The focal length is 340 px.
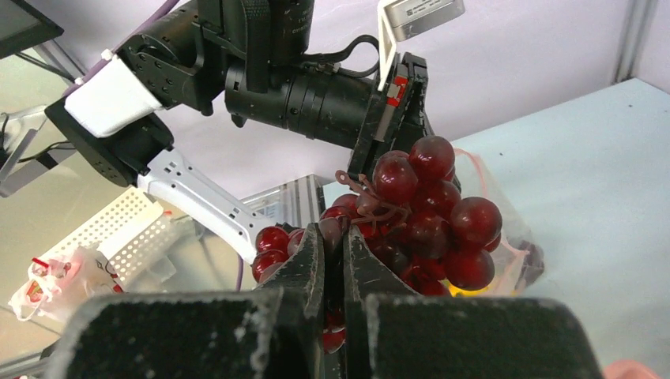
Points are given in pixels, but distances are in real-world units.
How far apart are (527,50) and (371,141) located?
0.625 meters

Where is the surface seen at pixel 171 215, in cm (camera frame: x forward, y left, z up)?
(76.1, 37.3, -5.4)

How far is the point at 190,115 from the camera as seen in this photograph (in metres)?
0.703

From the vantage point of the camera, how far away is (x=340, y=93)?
238 millimetres

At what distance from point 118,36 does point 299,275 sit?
672mm

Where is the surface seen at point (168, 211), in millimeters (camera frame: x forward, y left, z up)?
(760, 380, -45)

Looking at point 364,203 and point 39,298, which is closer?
point 364,203

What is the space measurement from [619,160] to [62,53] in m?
0.965

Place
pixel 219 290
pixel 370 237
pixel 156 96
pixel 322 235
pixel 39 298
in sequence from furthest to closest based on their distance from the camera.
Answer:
1. pixel 219 290
2. pixel 39 298
3. pixel 156 96
4. pixel 370 237
5. pixel 322 235

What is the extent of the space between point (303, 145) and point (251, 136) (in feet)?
0.384

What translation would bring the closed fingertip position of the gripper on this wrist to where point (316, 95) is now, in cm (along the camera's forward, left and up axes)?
(9.0, 1.5, 8.4)

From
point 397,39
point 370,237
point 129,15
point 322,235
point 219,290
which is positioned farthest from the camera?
point 219,290

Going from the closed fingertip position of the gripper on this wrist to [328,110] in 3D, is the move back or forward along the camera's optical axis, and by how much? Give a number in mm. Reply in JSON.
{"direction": "forward", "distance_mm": 92}

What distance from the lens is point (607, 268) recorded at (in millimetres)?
459

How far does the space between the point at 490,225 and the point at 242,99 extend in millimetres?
190

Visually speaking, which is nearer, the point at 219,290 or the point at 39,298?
the point at 39,298

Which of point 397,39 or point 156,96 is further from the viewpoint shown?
point 156,96

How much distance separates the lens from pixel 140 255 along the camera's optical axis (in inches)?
27.80

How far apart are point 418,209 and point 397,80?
10.3cm

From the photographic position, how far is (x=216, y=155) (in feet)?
2.532

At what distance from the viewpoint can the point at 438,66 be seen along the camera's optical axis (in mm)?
689

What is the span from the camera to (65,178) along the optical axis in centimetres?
69.1

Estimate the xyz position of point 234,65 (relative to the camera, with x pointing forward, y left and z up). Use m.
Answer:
(0.239, 0.073, 0.089)

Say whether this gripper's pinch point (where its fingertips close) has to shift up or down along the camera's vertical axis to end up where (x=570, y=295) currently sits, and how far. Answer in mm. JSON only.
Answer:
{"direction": "down", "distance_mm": 123}

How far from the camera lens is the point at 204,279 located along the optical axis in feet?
2.278

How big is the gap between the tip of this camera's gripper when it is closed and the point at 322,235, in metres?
0.025

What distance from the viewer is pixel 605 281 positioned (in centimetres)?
44.9
